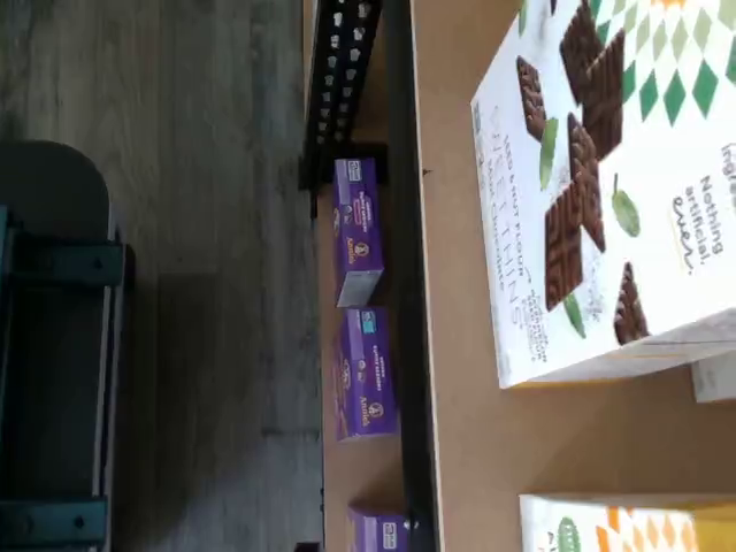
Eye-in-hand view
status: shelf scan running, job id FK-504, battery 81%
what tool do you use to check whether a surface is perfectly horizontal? a spirit level
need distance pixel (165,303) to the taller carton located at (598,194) 88.4 centimetres
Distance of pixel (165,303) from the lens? 100.7 centimetres
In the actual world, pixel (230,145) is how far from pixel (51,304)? 49.0 centimetres
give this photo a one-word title shelves
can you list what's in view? there are several food boxes on brown shelves with black edges, a wood-look floor, and a dark frame or cart at the left.
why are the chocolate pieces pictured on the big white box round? they aren't round, the chocolate pieces pictured on it are angular and diamond-like.
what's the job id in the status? the job id is FK-504.
